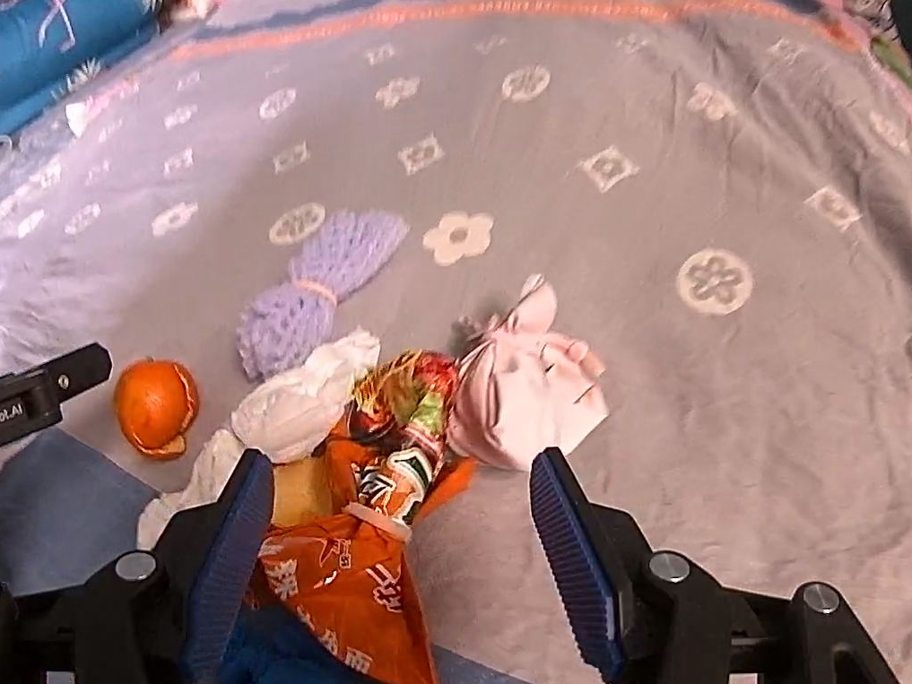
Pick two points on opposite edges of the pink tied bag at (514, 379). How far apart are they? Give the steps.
True size: about 5.9 cm
Edges: (476, 345), (582, 441)
Size in pixels = sqrt((582 - 476)^2 + (441 - 345)^2) = 143 px
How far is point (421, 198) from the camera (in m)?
0.389
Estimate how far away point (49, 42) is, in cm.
103.2
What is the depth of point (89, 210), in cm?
55.4
